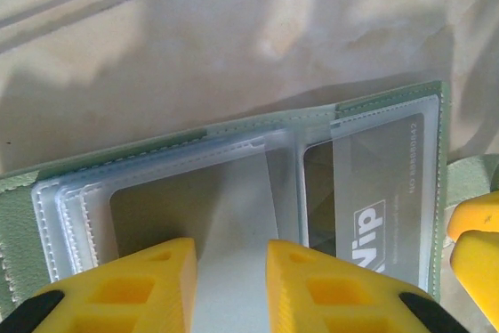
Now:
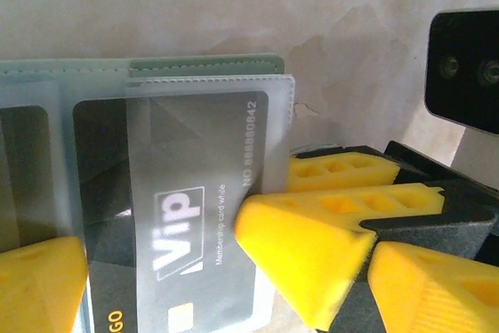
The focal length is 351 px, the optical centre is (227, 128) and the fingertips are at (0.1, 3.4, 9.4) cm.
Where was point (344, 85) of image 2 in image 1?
[476, 73]
